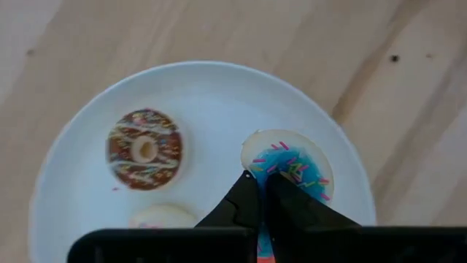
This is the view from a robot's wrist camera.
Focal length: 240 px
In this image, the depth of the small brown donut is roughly 13.5 cm.
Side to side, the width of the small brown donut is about 4.3 cm.
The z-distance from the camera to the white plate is 13.9 cm.
